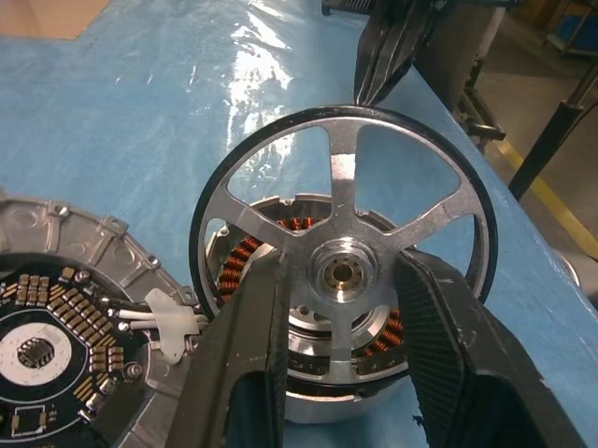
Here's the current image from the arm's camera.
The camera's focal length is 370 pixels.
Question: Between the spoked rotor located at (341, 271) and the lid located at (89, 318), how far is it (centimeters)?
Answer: 7.4 centimeters

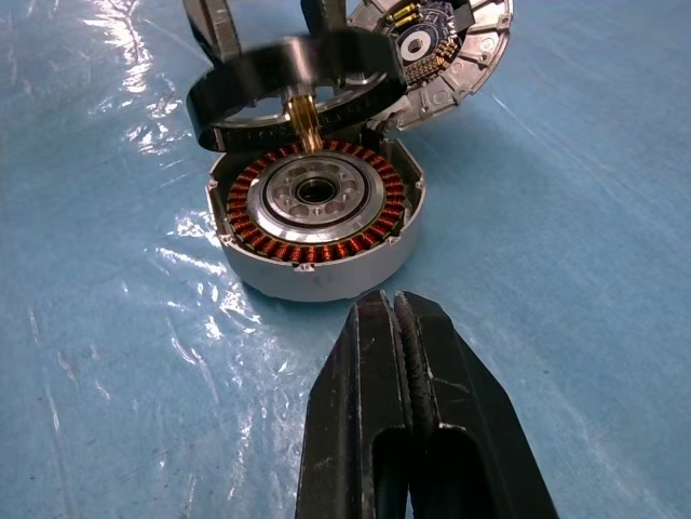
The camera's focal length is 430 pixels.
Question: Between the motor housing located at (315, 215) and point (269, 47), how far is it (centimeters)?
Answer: 6.7 centimeters

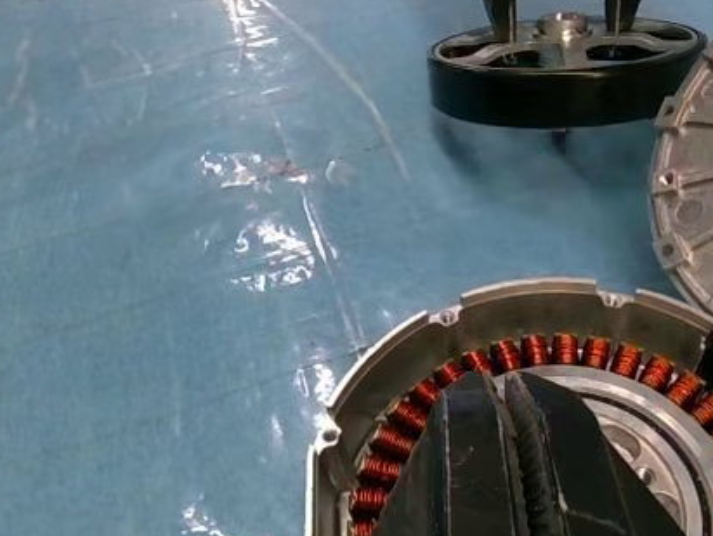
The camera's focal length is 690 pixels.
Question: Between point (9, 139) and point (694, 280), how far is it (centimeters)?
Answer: 23.2 centimeters

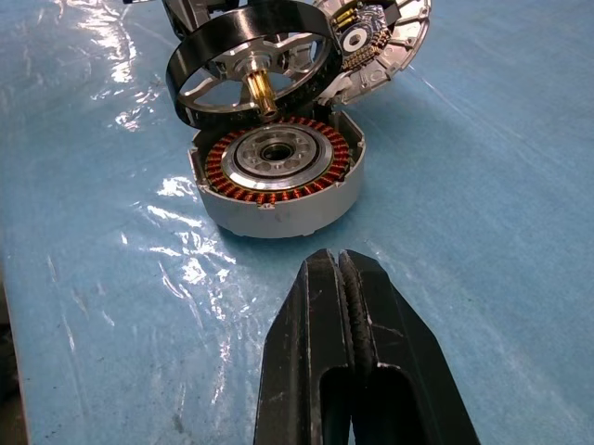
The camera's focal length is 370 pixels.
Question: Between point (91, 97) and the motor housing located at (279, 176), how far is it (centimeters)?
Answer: 20.1 centimeters

